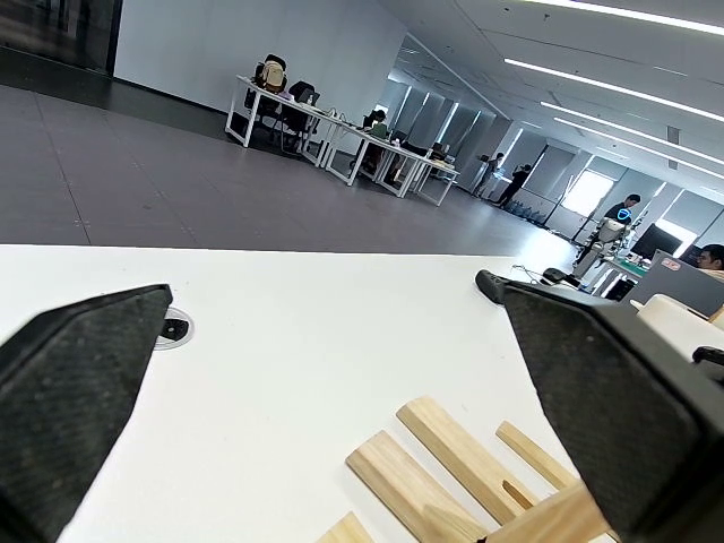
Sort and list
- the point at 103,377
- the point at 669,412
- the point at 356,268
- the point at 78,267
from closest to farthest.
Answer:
1. the point at 669,412
2. the point at 103,377
3. the point at 78,267
4. the point at 356,268

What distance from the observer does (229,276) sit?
44.4cm

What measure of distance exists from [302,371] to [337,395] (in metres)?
0.04

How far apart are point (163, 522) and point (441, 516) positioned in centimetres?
19.3

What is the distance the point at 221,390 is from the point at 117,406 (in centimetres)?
24.1

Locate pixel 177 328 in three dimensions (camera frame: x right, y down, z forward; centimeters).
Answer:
(-17.3, 4.4, 33.3)

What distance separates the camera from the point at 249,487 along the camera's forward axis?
0.24 m

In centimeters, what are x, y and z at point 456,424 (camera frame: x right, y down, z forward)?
(10.5, 14.7, 35.7)

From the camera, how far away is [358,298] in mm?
544

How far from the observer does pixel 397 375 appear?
1.370 feet

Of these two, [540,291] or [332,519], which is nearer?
[540,291]

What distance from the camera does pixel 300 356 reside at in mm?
373

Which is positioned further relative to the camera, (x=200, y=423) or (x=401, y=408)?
(x=401, y=408)

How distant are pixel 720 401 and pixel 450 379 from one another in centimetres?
43.5

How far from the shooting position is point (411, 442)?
1.087ft

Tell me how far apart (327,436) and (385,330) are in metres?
0.22

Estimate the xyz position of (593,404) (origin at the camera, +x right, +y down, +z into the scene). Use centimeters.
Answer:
(4.3, 2.2, 6.1)

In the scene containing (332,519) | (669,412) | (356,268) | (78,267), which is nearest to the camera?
(669,412)

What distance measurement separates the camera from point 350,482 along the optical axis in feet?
0.88

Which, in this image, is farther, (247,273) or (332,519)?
(247,273)

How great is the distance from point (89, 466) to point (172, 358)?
0.875 feet

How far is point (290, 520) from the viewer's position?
229mm

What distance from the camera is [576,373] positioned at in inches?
2.58
